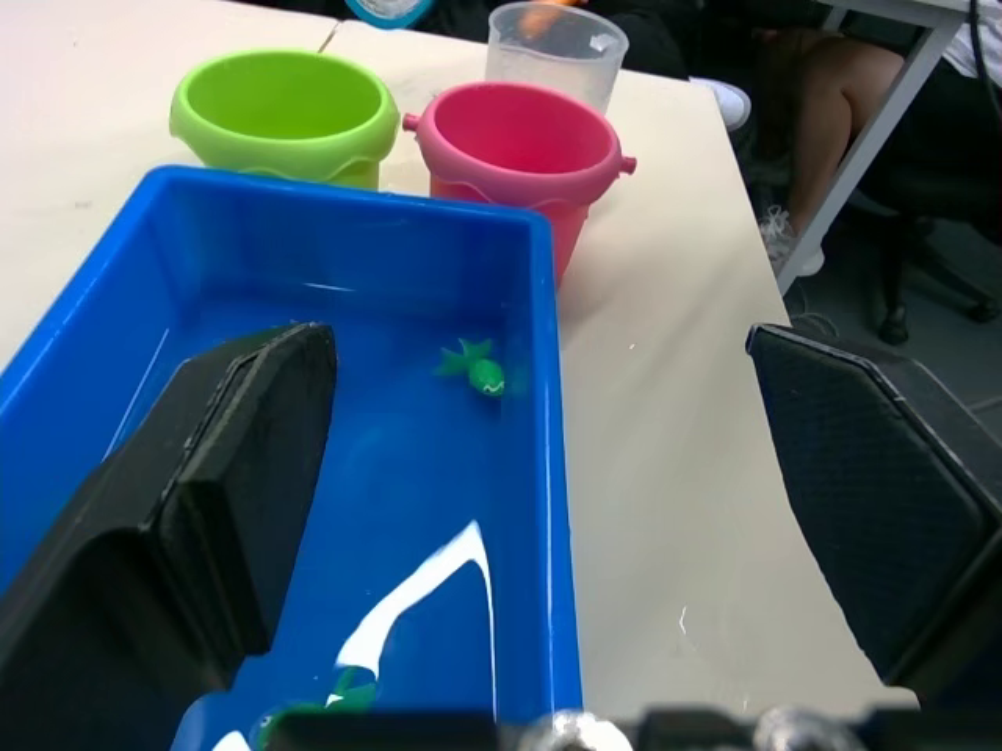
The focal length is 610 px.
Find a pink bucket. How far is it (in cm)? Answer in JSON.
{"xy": [512, 144], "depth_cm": 38.6}
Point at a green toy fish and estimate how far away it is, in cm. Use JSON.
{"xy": [486, 374], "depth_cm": 30.4}
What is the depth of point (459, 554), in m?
0.246
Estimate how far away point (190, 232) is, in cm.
29.2
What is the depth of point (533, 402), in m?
0.227
